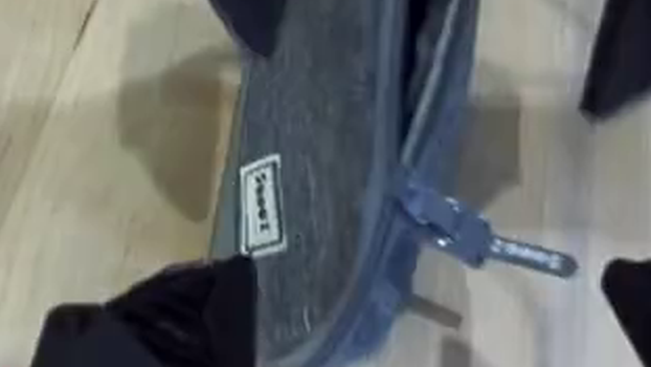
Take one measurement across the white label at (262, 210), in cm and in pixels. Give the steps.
Actual size ≈ 3.6 cm
Opposite edges: (262, 158), (262, 254)
Apparent size = 254 - 158 = 96 px
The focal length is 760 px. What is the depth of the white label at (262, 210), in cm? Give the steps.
Distance from the camera = focal length × actual size / apparent size = 760 × 3.6 / 96 = 28.5 cm
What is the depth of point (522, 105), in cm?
37.1
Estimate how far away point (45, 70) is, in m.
0.341
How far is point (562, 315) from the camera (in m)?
0.331
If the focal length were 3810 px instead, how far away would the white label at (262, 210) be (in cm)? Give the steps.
Distance from the camera = focal length × actual size / apparent size = 3810 × 3.6 / 96 = 142.9 cm
